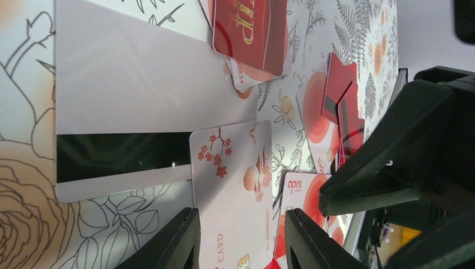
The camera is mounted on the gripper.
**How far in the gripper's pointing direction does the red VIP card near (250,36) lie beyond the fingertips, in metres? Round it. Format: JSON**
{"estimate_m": 0.05}

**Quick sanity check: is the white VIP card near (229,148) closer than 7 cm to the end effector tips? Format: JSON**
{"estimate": true}

